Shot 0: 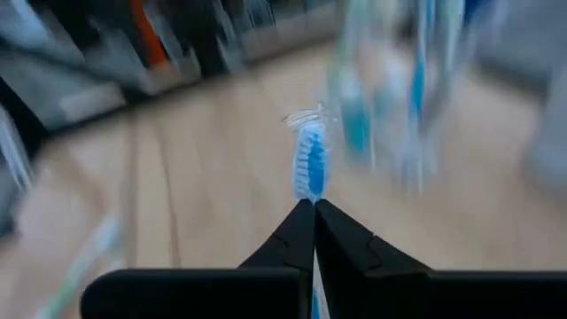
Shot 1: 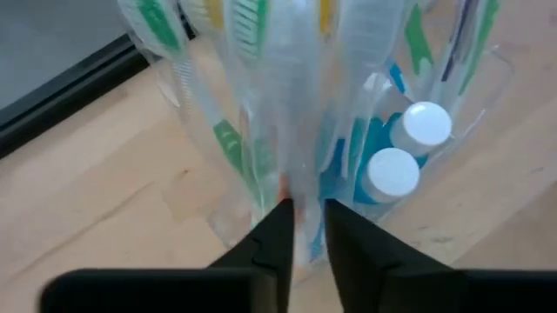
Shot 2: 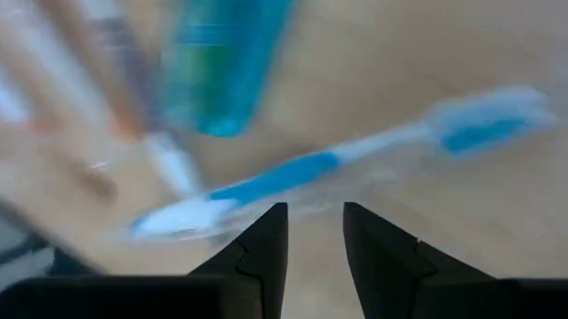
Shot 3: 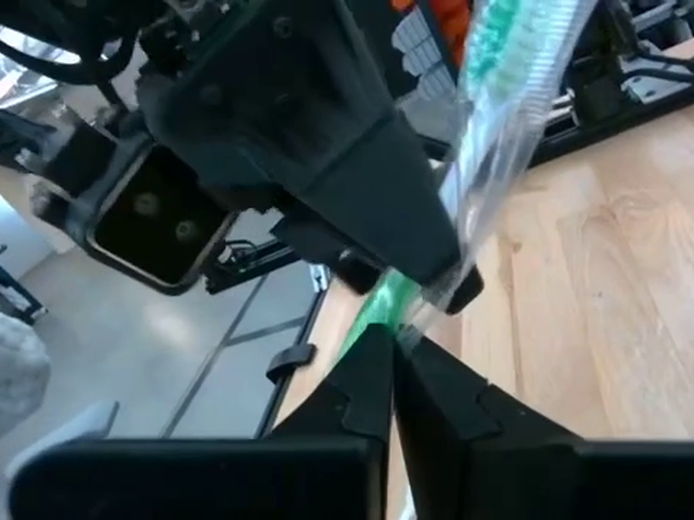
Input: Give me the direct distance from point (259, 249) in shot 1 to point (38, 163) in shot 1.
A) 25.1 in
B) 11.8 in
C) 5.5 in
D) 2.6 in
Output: B
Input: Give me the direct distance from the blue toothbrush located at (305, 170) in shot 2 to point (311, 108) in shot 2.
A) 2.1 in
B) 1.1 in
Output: B
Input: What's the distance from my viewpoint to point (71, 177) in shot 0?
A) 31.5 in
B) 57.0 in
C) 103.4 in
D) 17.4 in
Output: D
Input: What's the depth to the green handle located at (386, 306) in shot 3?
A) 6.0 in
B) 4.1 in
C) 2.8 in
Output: B
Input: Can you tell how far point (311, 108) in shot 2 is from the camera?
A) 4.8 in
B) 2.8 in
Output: A
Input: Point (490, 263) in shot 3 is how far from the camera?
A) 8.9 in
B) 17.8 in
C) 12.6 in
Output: B
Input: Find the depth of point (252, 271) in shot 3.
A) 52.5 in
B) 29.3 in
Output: B
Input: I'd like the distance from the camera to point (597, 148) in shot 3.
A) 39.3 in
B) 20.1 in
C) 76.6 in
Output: B
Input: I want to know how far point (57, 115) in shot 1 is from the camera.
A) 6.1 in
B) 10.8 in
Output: B
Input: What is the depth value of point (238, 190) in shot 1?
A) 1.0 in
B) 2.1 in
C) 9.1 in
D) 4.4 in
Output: C
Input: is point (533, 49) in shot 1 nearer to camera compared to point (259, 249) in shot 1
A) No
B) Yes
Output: A
